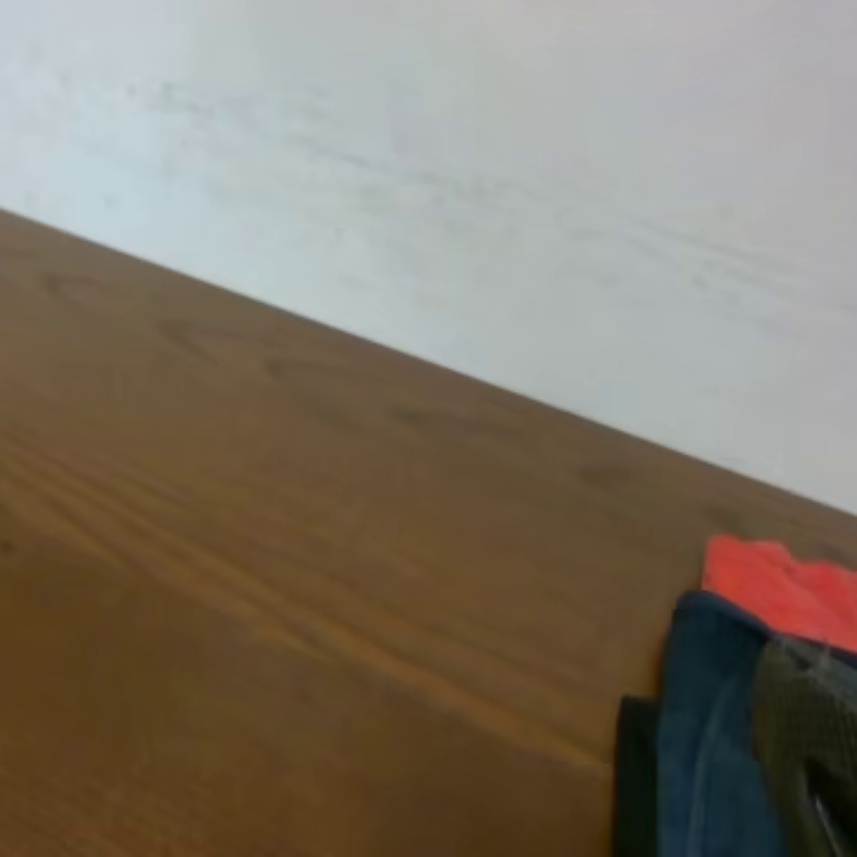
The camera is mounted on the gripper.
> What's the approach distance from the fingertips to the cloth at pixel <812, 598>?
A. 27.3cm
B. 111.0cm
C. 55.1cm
A.
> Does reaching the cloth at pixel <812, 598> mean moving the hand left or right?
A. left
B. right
B.
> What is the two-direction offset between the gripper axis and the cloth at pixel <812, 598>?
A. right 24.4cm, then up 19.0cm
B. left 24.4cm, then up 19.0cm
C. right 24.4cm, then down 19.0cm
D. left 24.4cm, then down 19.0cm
C.
